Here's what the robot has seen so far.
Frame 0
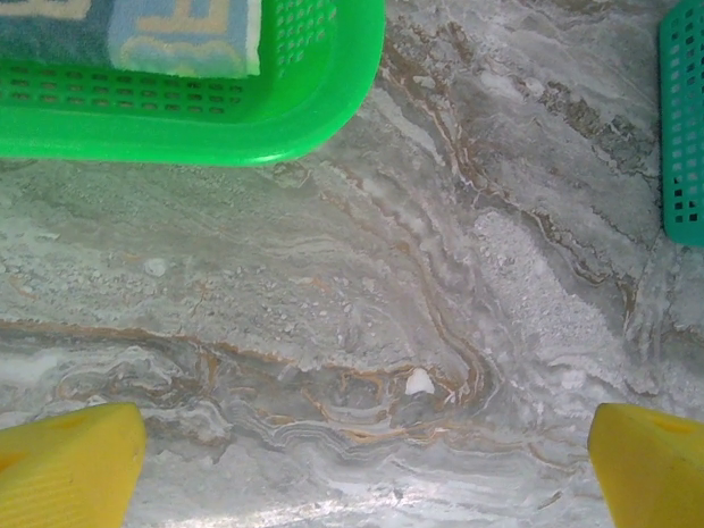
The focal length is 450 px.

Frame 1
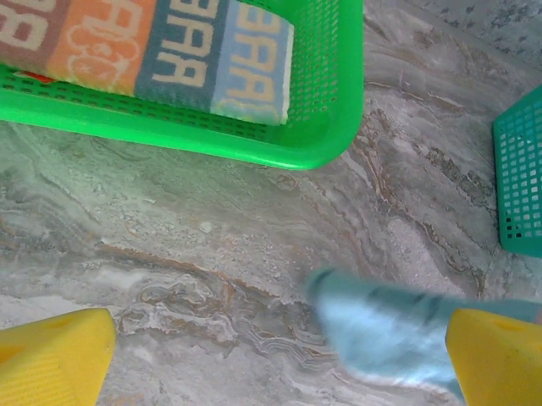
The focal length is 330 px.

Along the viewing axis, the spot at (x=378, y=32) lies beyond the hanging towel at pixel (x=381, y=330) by 132 millimetres.
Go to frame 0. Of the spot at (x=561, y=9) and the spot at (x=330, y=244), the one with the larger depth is the spot at (x=561, y=9).
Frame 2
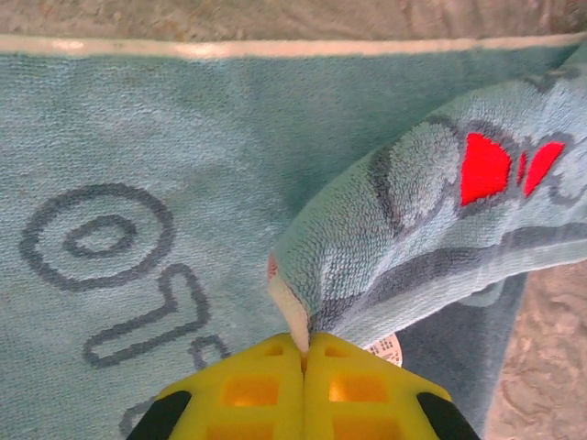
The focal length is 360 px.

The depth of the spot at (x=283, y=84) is 143 millimetres.
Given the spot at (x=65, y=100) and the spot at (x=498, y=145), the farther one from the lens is the spot at (x=498, y=145).
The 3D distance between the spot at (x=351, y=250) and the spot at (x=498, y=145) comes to 93 millimetres.
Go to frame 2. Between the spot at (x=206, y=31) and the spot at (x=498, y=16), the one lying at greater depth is the spot at (x=498, y=16).
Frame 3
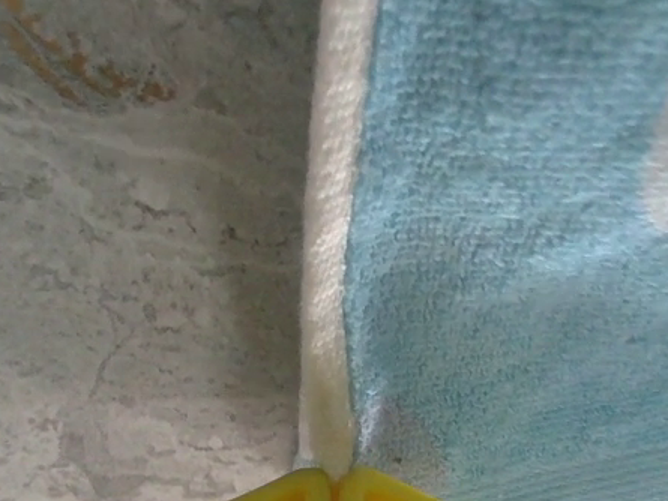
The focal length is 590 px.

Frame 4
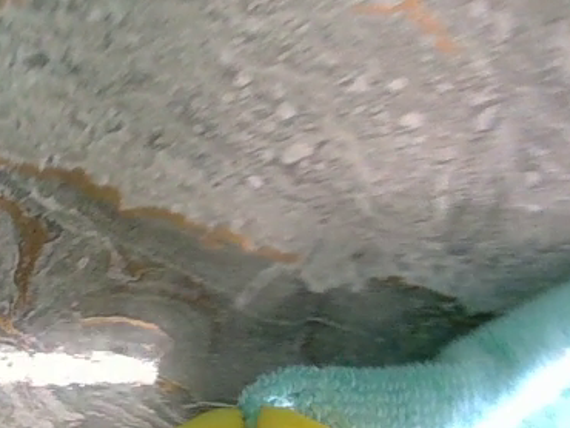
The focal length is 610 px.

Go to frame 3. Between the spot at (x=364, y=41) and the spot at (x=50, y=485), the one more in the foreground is the spot at (x=364, y=41).
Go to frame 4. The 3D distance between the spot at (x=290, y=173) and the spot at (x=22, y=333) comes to 56 millimetres.
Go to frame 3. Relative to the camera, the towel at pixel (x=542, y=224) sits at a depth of 87 millimetres.
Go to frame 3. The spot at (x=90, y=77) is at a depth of 69 millimetres.
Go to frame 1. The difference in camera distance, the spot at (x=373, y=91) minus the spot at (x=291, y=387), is 97 millimetres.
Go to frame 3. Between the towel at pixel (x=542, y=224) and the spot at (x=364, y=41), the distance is 38 millimetres.
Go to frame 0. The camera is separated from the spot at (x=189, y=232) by 253 millimetres.
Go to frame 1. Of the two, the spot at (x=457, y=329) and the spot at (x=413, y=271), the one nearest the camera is the spot at (x=457, y=329).
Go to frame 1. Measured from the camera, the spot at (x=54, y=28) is 257 millimetres away.
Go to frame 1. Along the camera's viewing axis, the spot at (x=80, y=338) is 80 millimetres out.
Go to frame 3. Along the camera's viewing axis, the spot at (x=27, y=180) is 73 millimetres out.
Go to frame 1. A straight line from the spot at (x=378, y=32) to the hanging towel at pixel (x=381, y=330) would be 360 millimetres long.
